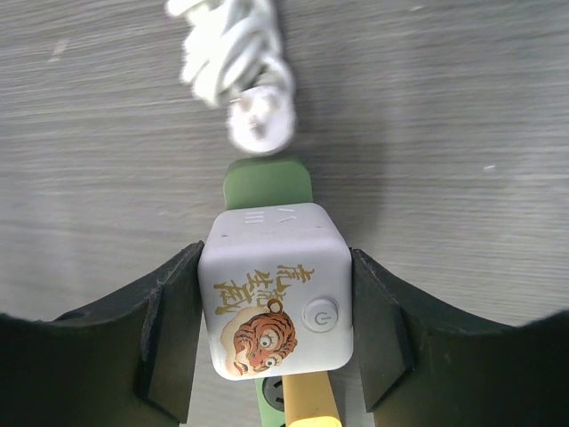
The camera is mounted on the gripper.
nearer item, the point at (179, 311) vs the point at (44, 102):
the point at (179, 311)
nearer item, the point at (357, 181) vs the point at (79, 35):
the point at (357, 181)
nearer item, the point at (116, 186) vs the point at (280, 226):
the point at (280, 226)
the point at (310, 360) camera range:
133 mm
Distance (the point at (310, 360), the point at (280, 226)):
53 mm
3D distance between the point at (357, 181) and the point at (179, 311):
136 mm
